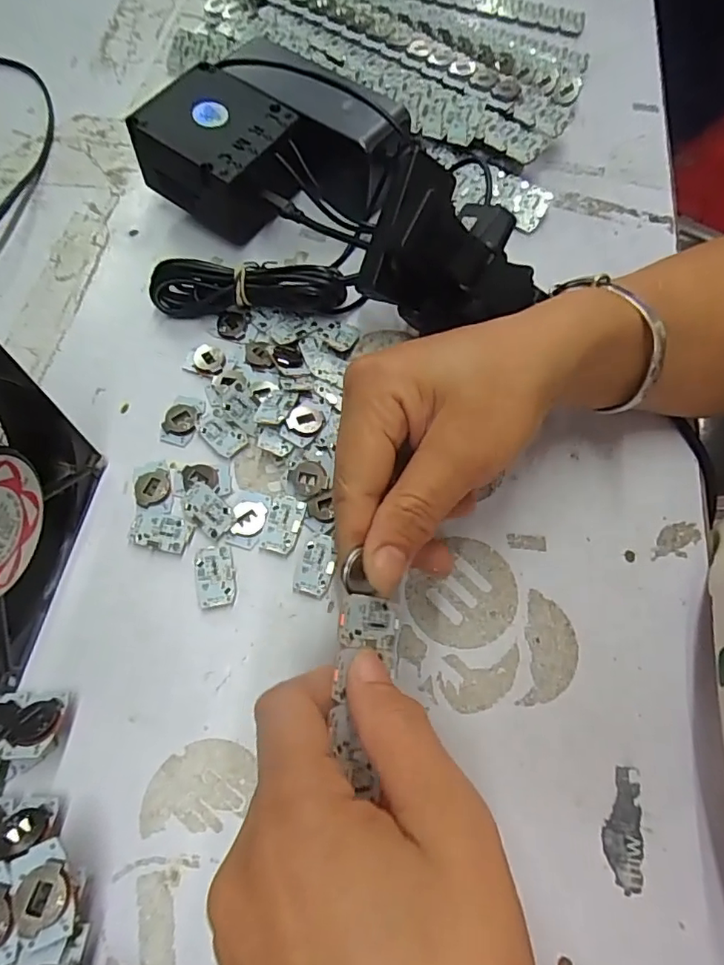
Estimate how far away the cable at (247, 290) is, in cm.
32.0
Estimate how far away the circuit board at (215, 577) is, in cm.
26.7
